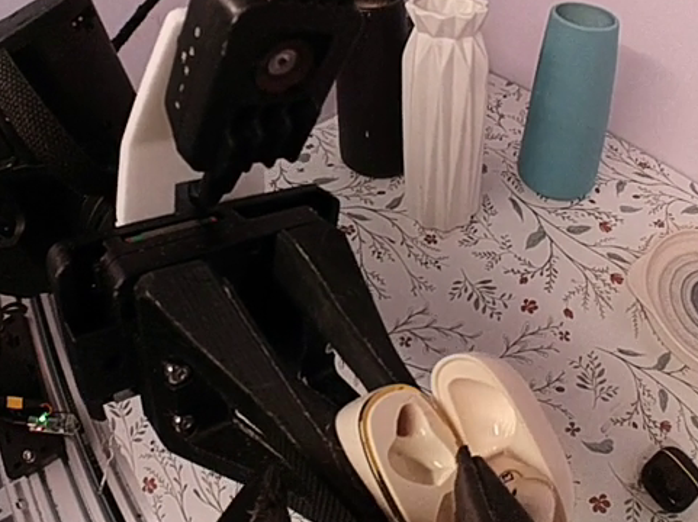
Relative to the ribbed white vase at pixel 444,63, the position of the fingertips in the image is lower.
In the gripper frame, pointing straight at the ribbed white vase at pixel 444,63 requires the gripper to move up.
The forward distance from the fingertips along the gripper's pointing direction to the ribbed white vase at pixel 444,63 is 34.7 cm.
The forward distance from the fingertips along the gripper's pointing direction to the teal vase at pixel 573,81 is 39.5 cm.
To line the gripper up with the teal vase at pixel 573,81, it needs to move 20.4 cm right.
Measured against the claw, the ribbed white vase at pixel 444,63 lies right.
